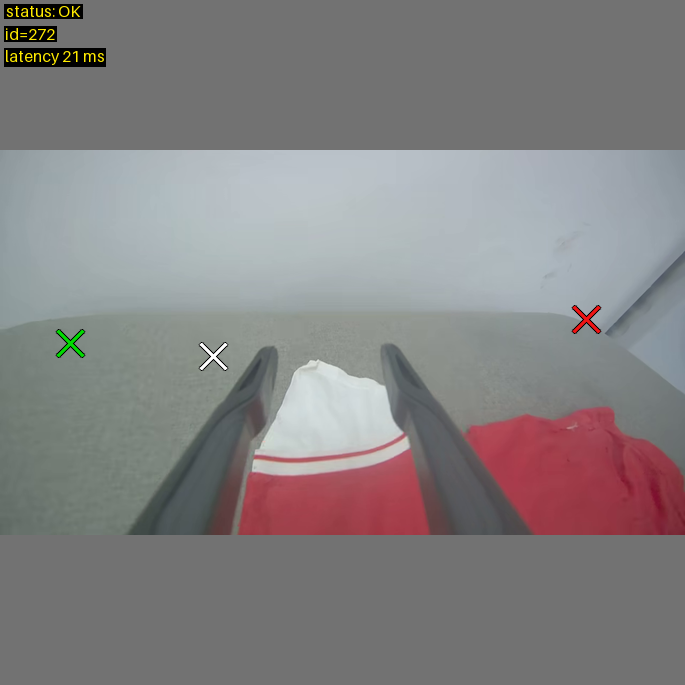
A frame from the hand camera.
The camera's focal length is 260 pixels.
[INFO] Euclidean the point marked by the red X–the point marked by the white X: 1.188 meters
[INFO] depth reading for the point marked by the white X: 0.322 meters
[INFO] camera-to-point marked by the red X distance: 0.905 meters
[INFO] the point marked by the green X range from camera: 0.311 meters
